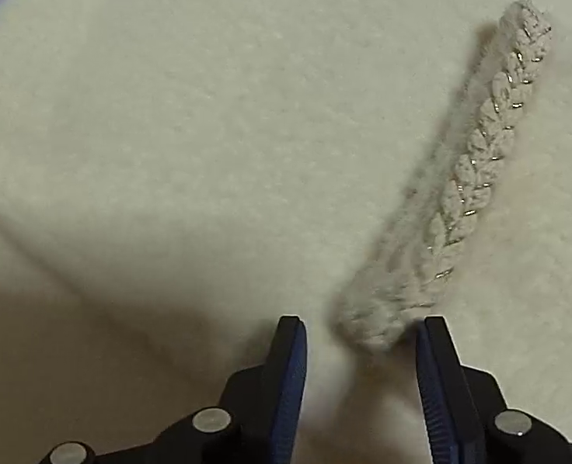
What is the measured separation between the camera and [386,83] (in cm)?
15.4

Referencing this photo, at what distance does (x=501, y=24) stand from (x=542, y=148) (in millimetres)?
49

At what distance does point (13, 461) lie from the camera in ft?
0.399

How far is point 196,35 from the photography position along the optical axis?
0.148 meters

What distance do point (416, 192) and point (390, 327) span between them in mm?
44

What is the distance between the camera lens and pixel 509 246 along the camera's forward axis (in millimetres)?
146

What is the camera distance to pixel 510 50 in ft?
0.479

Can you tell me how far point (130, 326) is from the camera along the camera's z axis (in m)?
0.131

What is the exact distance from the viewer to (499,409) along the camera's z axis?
0.269 feet

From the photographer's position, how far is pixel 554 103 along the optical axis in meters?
0.156

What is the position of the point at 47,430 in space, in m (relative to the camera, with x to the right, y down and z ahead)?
(-0.075, 0.060, 0.125)

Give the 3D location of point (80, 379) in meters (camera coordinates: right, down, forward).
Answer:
(-0.062, 0.044, 0.129)

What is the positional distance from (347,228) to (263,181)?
0.096 ft

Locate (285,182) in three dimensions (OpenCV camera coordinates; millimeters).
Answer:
(0, -15, 146)

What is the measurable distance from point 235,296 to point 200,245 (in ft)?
0.059

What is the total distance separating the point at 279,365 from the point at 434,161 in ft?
0.284

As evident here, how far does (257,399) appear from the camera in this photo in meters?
0.089

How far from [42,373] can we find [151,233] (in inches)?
2.19
